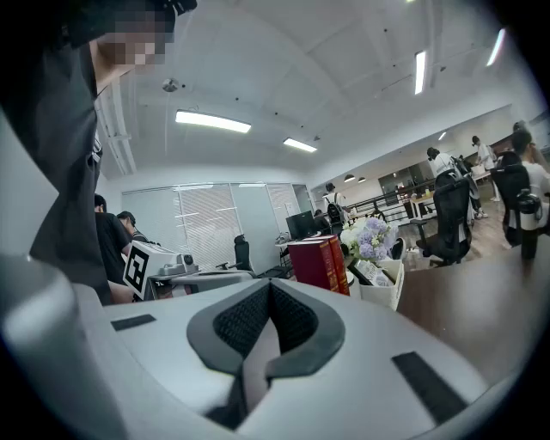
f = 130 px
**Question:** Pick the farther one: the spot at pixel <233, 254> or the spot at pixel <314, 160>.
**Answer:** The spot at pixel <314, 160>.

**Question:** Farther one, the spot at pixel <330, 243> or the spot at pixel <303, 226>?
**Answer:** The spot at pixel <303, 226>.

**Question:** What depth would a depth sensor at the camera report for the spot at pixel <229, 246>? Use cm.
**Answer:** About 261 centimeters.

